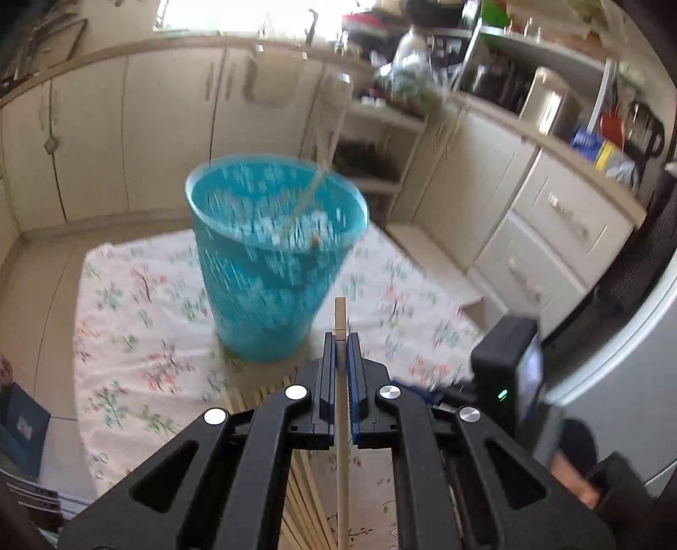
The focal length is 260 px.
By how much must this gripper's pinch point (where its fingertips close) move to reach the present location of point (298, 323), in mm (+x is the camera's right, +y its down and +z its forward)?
(-31, 4, 79)

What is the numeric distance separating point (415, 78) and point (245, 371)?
92.6 cm

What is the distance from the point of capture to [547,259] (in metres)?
0.529

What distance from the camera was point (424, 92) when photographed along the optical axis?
0.666m

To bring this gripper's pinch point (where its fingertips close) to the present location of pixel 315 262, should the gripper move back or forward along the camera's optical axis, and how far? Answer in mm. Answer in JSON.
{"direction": "forward", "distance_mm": 24}

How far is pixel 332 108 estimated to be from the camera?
2.456 feet

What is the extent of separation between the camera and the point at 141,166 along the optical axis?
2.388 ft

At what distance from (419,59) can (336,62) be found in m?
0.311

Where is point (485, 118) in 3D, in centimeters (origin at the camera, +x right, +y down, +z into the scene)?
(46.9, -49.6, 61.6)

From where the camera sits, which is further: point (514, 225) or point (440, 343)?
point (514, 225)

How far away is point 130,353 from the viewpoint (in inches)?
7.51

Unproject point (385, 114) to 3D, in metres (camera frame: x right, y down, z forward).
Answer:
(0.158, -0.518, 0.717)

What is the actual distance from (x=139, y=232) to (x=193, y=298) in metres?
0.916

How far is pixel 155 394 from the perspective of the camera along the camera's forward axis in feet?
0.578

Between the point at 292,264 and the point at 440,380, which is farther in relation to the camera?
the point at 440,380

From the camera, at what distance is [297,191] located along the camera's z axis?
0.743 ft

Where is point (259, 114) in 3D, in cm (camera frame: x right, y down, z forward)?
(-28.3, -59.1, 79.8)

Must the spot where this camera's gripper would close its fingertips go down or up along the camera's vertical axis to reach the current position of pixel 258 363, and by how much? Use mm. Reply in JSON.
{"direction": "down", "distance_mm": 52}

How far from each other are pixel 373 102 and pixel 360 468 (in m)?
0.869

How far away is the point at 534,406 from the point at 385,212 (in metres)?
1.043

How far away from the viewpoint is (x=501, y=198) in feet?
2.092

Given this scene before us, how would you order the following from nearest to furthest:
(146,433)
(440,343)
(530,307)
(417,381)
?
(146,433)
(417,381)
(440,343)
(530,307)

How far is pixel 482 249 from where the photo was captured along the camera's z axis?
0.729m

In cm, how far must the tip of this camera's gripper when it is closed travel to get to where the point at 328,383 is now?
4.6

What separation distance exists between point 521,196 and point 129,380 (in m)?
0.878

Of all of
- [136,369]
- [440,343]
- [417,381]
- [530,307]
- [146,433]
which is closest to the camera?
[146,433]

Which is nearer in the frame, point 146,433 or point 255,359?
point 146,433
